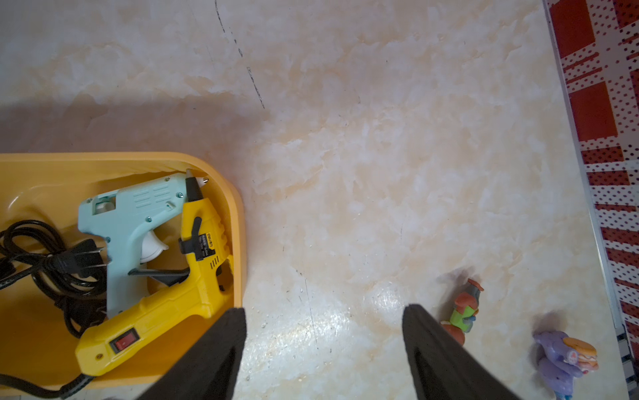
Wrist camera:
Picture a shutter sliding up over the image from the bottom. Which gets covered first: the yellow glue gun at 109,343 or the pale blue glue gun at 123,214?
the yellow glue gun
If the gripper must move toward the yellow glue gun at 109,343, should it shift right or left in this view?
left
